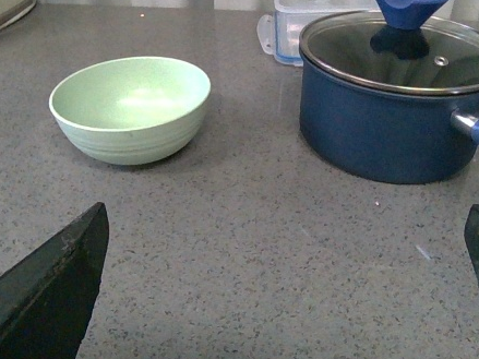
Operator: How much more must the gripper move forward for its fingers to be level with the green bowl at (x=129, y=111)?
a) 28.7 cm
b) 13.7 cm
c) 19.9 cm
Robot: a
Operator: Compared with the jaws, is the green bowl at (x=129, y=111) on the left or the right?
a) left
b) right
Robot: a
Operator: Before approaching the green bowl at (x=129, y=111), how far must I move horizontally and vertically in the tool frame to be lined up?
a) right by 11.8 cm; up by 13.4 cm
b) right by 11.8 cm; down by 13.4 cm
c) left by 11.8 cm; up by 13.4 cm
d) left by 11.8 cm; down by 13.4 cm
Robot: d
